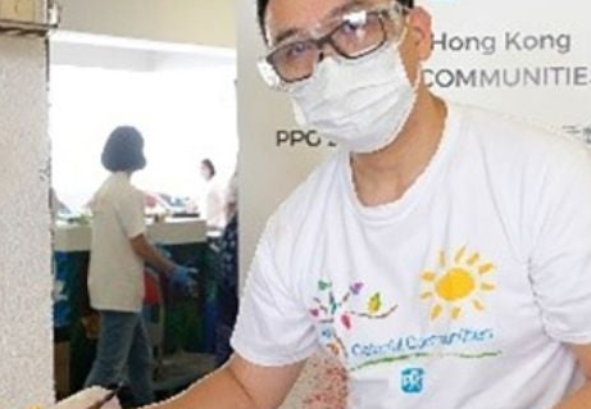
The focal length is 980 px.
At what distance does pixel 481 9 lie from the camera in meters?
1.91

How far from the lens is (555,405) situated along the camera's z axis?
1177 mm

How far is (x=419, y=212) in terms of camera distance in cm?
124

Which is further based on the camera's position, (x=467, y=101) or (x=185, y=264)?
(x=185, y=264)

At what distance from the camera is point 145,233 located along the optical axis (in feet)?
14.8

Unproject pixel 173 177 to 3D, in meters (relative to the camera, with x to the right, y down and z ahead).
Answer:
(-1.19, -0.26, 9.54)

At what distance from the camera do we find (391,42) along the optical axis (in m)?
1.20

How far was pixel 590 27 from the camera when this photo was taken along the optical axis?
1.87 metres

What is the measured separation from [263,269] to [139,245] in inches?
120

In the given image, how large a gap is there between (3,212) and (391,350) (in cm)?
55

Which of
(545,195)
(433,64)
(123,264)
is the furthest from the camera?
(123,264)

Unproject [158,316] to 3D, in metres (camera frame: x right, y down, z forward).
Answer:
(-0.77, 0.62, 5.46)

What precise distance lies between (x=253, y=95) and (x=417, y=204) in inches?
34.0

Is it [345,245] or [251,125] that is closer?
[345,245]

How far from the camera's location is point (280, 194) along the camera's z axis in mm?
2048

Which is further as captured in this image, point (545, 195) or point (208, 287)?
point (208, 287)

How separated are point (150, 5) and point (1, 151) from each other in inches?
227

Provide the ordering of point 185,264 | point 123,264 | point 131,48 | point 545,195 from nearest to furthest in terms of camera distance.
point 545,195, point 123,264, point 185,264, point 131,48

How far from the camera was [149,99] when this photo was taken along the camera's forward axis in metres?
9.39

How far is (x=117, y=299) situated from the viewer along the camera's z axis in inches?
172

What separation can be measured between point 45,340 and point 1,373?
82 millimetres

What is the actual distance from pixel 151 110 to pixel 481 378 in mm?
8496

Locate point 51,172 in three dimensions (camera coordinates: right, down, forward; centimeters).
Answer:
(-35, -5, 139)
